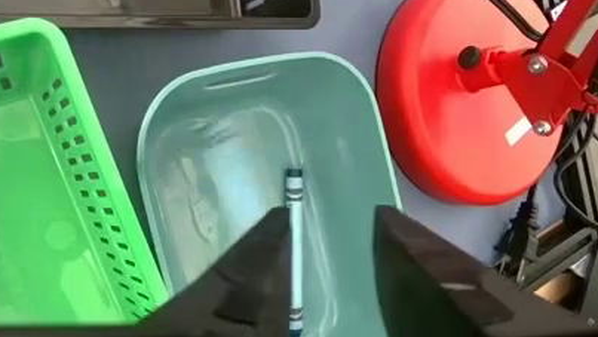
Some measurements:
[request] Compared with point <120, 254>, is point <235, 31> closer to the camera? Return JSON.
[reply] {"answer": false}
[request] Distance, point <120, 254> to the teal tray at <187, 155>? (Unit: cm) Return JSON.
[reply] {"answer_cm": 6.1}
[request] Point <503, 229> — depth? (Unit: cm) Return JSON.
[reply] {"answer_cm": 33.9}
